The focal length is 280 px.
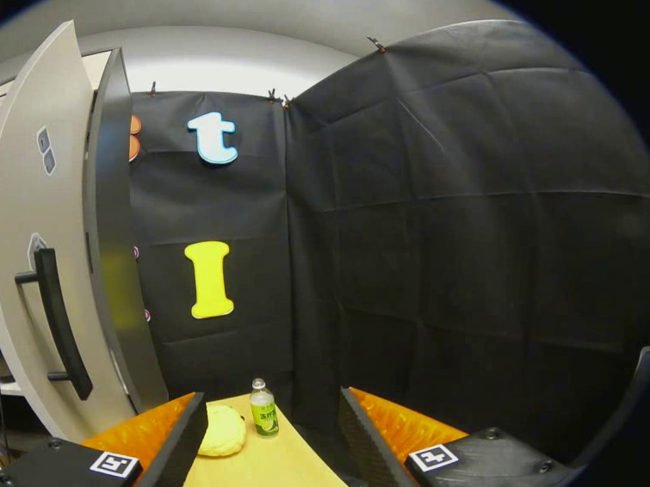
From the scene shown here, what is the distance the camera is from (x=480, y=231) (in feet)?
2.01

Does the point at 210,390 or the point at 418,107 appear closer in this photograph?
the point at 418,107

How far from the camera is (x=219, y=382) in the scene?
39.33 inches

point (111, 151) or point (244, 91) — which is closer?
point (111, 151)

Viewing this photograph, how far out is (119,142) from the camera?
468 mm

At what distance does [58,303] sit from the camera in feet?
0.43

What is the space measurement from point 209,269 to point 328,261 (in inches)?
18.91

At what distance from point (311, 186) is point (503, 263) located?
0.84 metres

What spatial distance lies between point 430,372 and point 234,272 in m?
0.86

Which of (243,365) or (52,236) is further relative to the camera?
(243,365)

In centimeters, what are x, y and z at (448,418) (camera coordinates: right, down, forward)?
(42.5, 58.1, 63.6)

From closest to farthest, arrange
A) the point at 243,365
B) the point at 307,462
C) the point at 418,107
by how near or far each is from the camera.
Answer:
the point at 307,462 → the point at 418,107 → the point at 243,365

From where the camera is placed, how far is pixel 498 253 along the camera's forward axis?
0.58 m

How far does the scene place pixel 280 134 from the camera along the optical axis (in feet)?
4.24

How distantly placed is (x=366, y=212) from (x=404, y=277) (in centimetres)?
27.6

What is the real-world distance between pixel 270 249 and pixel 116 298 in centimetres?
85.9

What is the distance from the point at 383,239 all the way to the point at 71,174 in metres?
0.82

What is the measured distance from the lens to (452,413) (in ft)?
2.06

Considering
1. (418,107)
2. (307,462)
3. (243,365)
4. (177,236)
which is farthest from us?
(243,365)

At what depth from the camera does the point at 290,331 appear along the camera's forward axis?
125.2 centimetres

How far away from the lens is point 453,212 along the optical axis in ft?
2.19

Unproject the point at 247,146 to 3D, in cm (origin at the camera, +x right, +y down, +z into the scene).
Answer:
(-33.3, -51.7, 117.3)

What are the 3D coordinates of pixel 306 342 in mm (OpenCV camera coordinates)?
(-71, 514, 1202)
